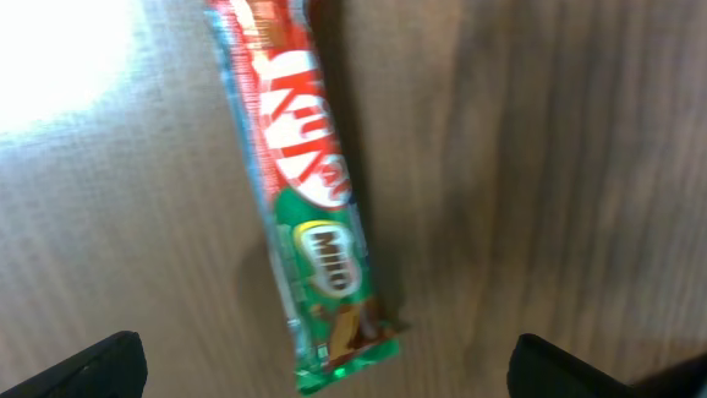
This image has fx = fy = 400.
* **tool tip to the green packet at (340, 331) along axis:** 24 mm.
* **sideways offset of the green packet at (340, 331) from fingertips:** 6 mm right.
